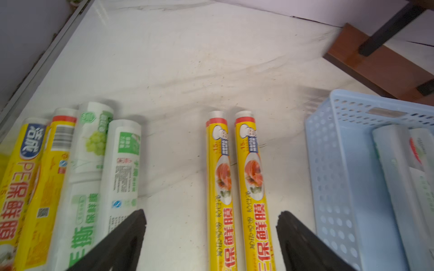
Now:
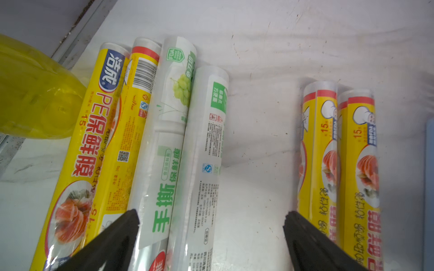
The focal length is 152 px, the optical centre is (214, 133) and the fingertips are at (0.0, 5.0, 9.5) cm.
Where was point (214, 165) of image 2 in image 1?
[124, 199]
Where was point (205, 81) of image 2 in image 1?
[113, 133]
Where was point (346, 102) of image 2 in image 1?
[235, 122]
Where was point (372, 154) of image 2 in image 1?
[253, 159]
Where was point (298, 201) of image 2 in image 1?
[207, 210]
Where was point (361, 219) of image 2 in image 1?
[250, 213]
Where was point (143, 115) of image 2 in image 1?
[62, 172]
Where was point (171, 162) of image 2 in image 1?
[86, 206]
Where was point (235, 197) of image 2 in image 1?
[158, 221]
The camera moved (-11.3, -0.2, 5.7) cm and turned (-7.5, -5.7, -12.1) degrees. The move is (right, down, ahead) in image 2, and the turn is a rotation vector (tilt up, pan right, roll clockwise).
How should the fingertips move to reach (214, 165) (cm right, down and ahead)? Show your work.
Same point in image 1: (124, 199)
Lens distortion: small
Without the rotation = (124, 199) rotated by (7.5, 5.7, 12.1) degrees = (138, 157)
Disparity in x = 138 − 214 = -76 px
Pixels from centre = 138 − 214 = -76 px
Depth = (focal length × move right − pixels from centre × move ahead) / disparity = (152 × (-11.3) − (-76) × 5.7) / (-76) = (-1717.6 − (-433.2)) / (-76) = -1284.4 / (-76) = 16.9 cm
Right of the camera ≈ 0.1 cm
Down from the camera ≈ 3.3 cm
Offset = (right, down, depth) − fingertips = (0.1, 3.3, 16.9) − (0.0, 5.0, 9.5) = (0.1, -1.7, 7.4) cm
Between the fingers? no
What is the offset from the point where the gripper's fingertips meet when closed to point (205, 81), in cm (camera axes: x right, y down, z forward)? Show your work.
Same point in image 1: (113, 133)
Lens distortion: small
Without the rotation = (113, 133) rotated by (7.5, 5.7, 12.1) degrees = (136, 95)
Disparity in x = 136 − 205 = -69 px
Pixels from centre = 136 − 214 = -78 px
Depth = (focal length × move right − pixels from centre × move ahead) / disparity = (152 × (-11.3) − (-78) × 5.7) / (-69) = (-1717.6 − (-444.6)) / (-69) = -1273 / (-69) = 18.4 cm
Right of the camera ≈ -1.1 cm
Down from the camera ≈ -5.8 cm
Offset = (right, down, depth) − fingertips = (-1.1, -5.8, 18.4) − (0.0, 5.0, 9.5) = (-1.1, -10.8, 8.9) cm
Between the fingers? no
